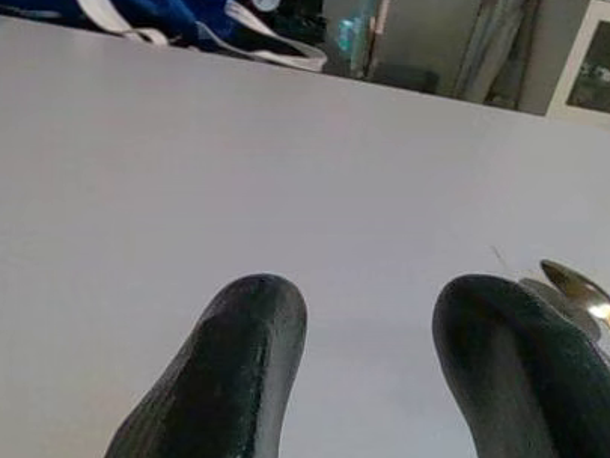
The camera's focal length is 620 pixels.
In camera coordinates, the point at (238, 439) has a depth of 2.4in.
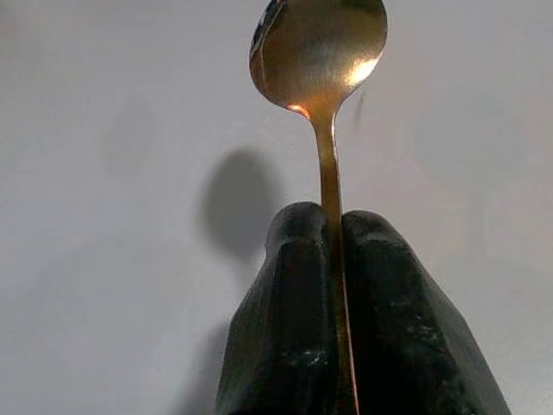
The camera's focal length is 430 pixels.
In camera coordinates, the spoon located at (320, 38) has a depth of 4.5in.
